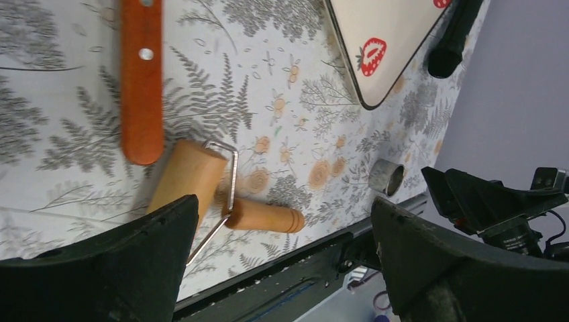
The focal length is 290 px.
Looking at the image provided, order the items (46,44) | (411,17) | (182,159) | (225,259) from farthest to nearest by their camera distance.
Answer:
(411,17)
(225,259)
(182,159)
(46,44)

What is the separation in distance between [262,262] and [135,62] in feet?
0.868

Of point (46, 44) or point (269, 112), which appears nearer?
point (46, 44)

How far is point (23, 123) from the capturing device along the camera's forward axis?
157mm

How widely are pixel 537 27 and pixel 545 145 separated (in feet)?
0.813

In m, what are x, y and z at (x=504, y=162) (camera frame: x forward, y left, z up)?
(0.656, -0.503, 0.003)

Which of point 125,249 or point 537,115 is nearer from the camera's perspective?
point 125,249

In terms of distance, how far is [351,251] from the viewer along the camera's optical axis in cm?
51.3

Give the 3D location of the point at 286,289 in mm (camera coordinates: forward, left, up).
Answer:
(417, 0, -182)

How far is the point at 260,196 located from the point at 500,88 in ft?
2.122

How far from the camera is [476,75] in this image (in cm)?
67.3

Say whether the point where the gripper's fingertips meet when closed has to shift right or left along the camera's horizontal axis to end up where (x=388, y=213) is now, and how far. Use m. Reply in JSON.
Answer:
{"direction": "right", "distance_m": 0.045}

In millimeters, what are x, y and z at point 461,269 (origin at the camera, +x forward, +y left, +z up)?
(70, -43, -26)

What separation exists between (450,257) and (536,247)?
0.404 meters

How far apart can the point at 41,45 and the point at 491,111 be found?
0.794 m

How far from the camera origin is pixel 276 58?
26.5cm

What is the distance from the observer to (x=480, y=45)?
0.660 m

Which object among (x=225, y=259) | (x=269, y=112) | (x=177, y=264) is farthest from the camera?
(x=225, y=259)

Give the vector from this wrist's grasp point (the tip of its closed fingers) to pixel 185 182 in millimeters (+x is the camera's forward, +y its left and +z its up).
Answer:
(52, 68, 6)

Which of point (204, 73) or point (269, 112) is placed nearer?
point (204, 73)

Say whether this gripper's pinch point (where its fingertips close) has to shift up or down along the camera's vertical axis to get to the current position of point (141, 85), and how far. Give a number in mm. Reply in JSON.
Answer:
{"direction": "up", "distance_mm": 67}

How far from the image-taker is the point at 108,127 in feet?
0.612

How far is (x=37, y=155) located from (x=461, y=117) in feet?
2.608

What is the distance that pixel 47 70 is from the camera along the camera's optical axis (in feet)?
0.513

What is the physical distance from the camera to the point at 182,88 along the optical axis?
8.38 inches

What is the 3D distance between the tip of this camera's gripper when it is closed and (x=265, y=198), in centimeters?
17.2
